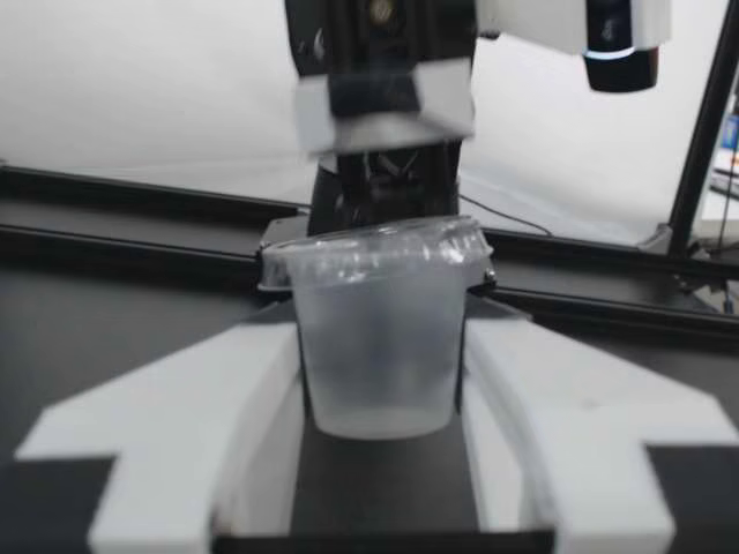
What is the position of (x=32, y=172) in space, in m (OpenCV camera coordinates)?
(-0.349, -0.098, 0.715)

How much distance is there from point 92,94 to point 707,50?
640 mm

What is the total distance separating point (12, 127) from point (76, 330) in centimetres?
43.1

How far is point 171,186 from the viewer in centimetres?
73.1

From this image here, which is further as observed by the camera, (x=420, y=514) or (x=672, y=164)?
(x=672, y=164)

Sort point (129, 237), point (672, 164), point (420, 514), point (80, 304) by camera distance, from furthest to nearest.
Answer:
point (672, 164) > point (129, 237) > point (80, 304) > point (420, 514)

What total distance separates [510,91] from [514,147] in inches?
2.57

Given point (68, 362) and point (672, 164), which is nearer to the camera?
point (68, 362)

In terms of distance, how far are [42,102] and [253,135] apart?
0.746 feet

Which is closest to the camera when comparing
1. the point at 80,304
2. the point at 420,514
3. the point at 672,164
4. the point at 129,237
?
the point at 420,514

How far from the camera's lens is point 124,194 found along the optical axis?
2.348 ft

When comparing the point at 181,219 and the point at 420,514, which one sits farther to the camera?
the point at 181,219

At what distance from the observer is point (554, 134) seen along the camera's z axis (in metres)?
0.839

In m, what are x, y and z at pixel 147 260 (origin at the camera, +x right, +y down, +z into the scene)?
(-0.190, -0.010, 0.571)

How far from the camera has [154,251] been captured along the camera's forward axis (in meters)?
0.569

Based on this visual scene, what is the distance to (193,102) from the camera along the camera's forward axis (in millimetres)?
831

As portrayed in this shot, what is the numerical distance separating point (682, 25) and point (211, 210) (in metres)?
0.495

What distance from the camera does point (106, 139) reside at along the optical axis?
0.824m

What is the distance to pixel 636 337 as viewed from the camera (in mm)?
580

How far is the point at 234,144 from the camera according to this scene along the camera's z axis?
33.88 inches

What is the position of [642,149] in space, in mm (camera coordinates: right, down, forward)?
(268, -133, 790)

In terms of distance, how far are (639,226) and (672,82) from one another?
159 millimetres

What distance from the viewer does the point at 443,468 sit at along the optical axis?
40.5cm
